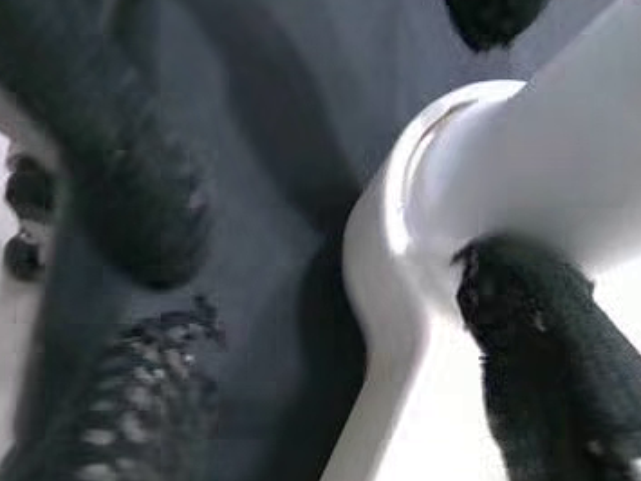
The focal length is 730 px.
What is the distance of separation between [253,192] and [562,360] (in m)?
0.098

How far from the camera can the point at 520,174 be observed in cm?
10.2

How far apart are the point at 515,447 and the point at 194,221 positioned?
65 millimetres

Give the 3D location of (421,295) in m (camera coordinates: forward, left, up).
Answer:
(0.136, -0.019, -0.010)

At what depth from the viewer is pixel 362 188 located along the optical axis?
16.8 cm

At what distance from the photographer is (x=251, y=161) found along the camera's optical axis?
161 mm

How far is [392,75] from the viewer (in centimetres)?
17.7

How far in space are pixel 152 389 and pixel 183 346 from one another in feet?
0.038

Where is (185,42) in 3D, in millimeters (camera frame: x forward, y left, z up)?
(164, 30, 44)

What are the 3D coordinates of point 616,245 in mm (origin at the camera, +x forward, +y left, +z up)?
(93, -37, -1)

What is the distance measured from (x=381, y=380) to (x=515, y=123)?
0.065 meters

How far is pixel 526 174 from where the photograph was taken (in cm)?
10.0

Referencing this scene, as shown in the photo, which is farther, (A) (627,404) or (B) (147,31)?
(B) (147,31)

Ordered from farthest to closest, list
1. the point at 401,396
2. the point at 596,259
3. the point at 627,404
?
1. the point at 401,396
2. the point at 596,259
3. the point at 627,404

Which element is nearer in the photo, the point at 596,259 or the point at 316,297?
the point at 596,259

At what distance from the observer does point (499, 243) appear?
0.098m

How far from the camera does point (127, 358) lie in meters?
0.080

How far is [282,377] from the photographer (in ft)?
0.494

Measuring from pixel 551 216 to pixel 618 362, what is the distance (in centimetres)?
3.3

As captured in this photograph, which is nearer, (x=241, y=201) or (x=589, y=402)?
(x=589, y=402)

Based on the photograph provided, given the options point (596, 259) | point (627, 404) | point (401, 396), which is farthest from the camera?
point (401, 396)

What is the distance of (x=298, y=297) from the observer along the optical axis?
15.6 cm
